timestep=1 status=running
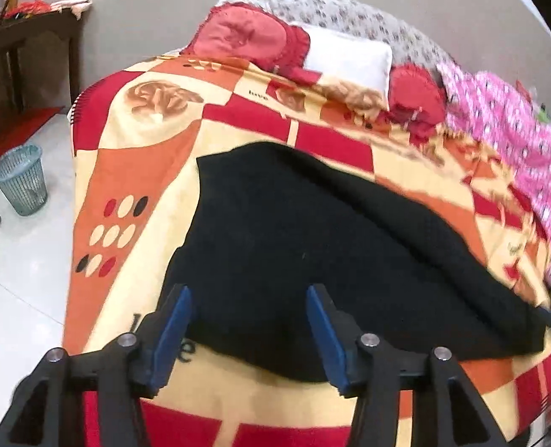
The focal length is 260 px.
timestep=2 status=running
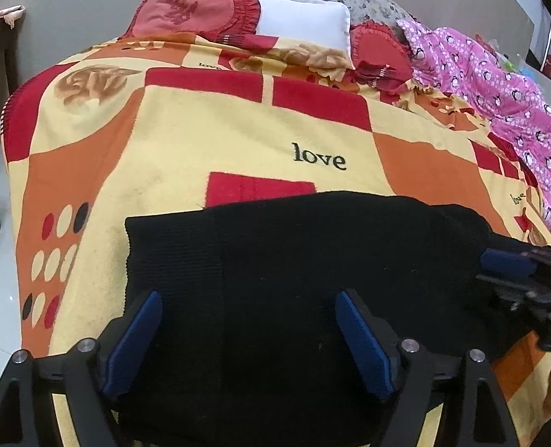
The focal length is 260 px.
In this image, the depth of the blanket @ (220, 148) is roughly 21.9 cm.
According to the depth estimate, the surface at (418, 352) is 6.9 cm from the camera.
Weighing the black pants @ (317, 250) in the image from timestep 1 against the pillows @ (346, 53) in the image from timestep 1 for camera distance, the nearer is the black pants.
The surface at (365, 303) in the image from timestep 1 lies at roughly 20.8 cm from the camera.
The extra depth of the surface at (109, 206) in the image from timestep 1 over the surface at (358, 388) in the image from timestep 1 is 28.7 cm.
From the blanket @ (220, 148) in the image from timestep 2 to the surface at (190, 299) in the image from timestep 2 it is 14.9 cm.
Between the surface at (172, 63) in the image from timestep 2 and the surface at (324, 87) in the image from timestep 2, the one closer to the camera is the surface at (324, 87) in the image from timestep 2.
